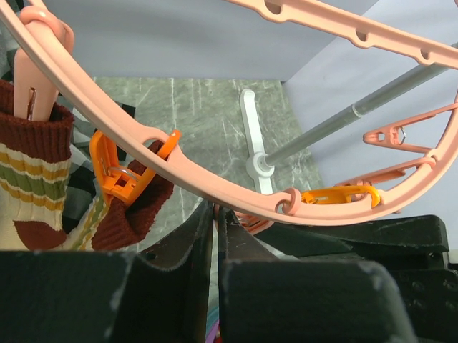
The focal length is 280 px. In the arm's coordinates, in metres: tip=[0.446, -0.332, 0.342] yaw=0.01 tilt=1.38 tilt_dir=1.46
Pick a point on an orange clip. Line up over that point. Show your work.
Orange clip: at (118, 181)
Going straight down, the gripper lands at: (103, 270)
Offset right in the image ≈ -0.050 m (measured parallel to the ground, though from here the point appears right of the landing spot)
Offset up in the image ≈ 0.003 m
Image right, in the arm's axes = (cos(yaw), sin(yaw)) = (cos(0.01), sin(0.01)) = (1.000, 0.010)
Image up, in the arm's axes = (-sin(yaw), cos(yaw)) = (-0.010, 1.000)
Move = offset right × image right + offset up × image up = -0.050 × (1.000, 0.010) + 0.003 × (-0.010, 1.000) = (-0.050, 0.003) m
New position = tip + move = (0.446, -0.332) + (-0.050, 0.003) = (0.396, -0.329) m
Length of the move = √((-0.050)² + 0.003²) = 0.050 m
Already lined up (within 0.02 m)? 0.050 ≥ 0.02, so no
